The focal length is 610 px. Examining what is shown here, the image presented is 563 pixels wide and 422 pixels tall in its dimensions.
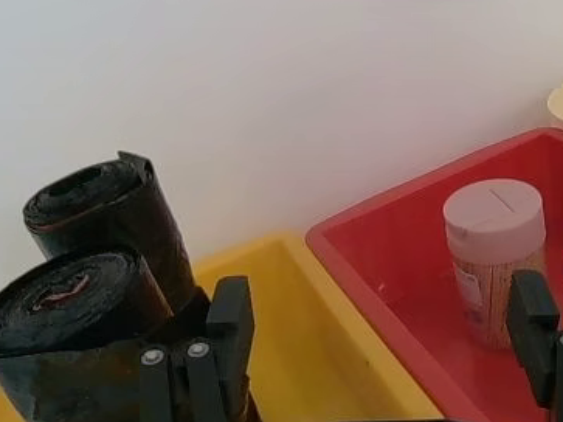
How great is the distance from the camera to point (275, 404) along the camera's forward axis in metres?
0.34

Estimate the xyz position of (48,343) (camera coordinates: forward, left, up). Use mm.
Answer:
(158, 57, -33)

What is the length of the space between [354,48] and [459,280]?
15.3cm

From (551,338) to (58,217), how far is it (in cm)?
16.9

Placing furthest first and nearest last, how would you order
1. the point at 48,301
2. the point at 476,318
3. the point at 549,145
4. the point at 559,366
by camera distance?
the point at 549,145 > the point at 476,318 > the point at 48,301 > the point at 559,366

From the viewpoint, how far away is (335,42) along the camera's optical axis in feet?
1.19

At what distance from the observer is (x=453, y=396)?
222 mm

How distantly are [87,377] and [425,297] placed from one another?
0.841 feet

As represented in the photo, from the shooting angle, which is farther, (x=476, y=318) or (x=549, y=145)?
(x=549, y=145)

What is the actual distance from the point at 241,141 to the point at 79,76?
0.09 meters

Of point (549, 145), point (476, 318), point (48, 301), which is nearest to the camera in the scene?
point (48, 301)

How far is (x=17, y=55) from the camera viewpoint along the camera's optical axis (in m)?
0.32

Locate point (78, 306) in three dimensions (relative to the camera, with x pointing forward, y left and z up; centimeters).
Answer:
(16.9, 5.3, -2.5)

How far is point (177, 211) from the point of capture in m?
0.37

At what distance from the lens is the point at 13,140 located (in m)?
0.33

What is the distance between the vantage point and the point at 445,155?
417 millimetres

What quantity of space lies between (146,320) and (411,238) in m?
0.23

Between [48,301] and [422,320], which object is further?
[422,320]

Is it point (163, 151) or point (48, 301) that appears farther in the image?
point (163, 151)

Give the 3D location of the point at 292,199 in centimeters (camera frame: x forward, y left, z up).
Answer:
(39.3, -0.8, 0.7)

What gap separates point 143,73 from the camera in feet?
1.10

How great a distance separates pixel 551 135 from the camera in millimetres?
374

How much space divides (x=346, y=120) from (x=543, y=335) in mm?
253
